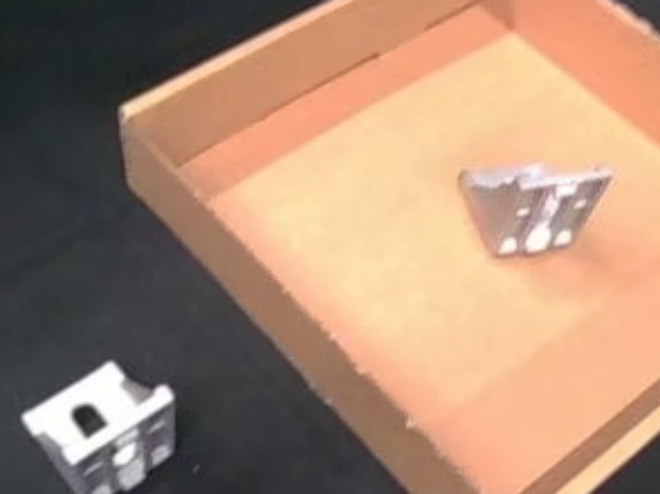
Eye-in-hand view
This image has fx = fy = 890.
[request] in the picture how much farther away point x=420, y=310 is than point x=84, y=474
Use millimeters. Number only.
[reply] 78
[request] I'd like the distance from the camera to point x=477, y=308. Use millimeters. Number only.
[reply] 331
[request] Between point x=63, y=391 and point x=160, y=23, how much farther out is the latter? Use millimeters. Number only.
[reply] 119
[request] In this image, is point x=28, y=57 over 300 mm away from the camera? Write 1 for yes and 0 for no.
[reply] 1
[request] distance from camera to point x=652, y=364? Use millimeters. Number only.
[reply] 327
